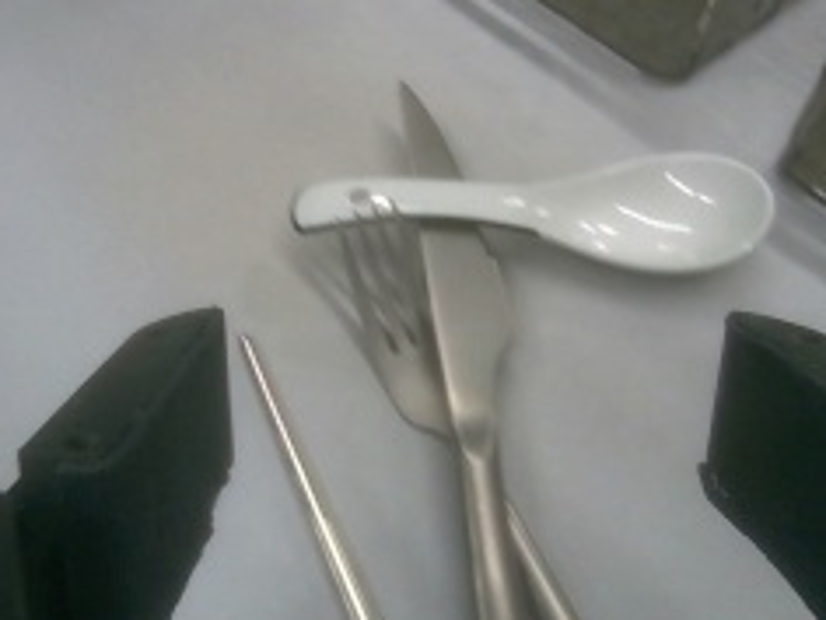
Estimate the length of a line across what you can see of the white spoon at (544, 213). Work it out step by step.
Physical span ≈ 13.3 cm
Endpoints: (295, 213), (771, 213)
Span in the image = 771 - 295 = 476 px
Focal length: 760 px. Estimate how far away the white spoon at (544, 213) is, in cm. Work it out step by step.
Distance from the camera = focal length · physical span / span in the image = 760 · 13.3 / 476 = 21.2 cm
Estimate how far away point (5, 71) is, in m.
0.284
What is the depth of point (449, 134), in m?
0.258
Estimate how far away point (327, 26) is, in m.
0.290
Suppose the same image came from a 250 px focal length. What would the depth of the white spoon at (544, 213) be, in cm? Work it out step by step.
Distance from the camera = focal length · physical span / span in the image = 250 · 13.3 / 476 = 7.0 cm
